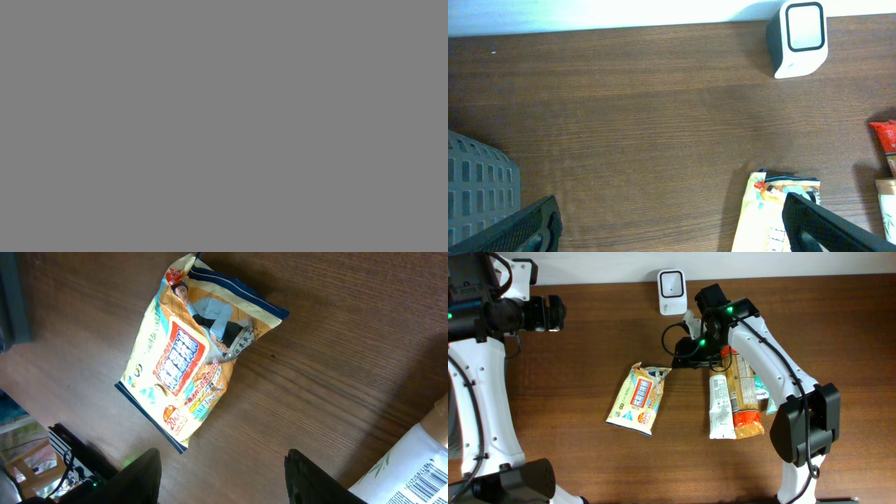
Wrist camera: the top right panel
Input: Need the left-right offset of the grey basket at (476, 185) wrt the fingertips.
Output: left: 0.251 meters
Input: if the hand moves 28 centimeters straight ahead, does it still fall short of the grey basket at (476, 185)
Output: no
